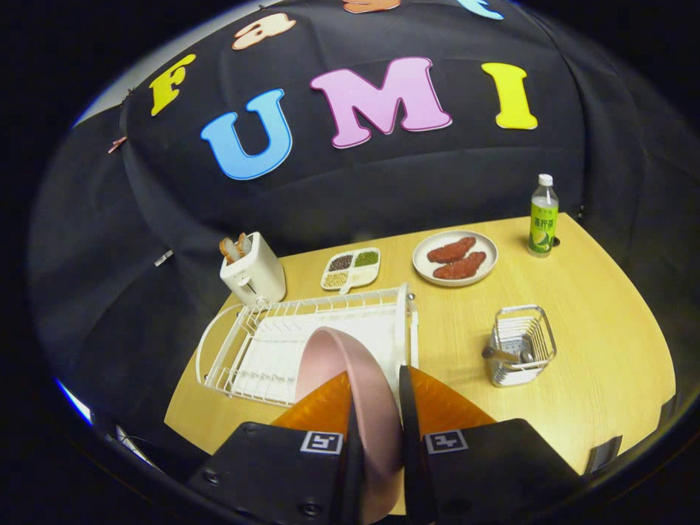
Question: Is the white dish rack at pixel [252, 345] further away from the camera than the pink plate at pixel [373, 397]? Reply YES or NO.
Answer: YES

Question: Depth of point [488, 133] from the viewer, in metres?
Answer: 0.529 m

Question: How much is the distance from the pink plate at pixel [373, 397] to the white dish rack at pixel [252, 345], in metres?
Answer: 0.485 m

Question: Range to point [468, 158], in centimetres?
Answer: 58.6 cm

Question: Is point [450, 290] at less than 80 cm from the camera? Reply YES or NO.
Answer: YES

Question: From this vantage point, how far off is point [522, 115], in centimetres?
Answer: 46.7 cm

